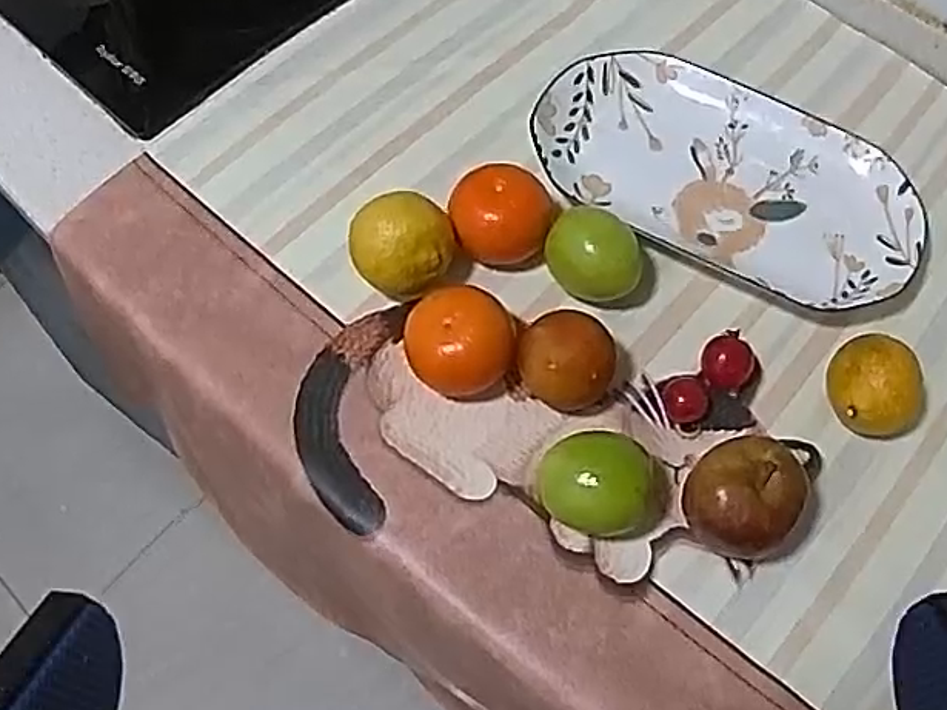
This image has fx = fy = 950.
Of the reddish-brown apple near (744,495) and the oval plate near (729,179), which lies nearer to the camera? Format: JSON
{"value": "reddish-brown apple"}
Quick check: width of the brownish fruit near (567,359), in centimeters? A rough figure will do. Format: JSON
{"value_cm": 5}
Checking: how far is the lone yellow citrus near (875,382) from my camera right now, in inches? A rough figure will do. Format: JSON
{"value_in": 20}
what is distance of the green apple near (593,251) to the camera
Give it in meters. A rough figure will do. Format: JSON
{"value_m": 0.55}
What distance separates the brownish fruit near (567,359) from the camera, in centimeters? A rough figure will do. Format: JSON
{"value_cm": 51}
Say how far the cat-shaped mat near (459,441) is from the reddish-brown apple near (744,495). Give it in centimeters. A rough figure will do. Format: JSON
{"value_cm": 16}
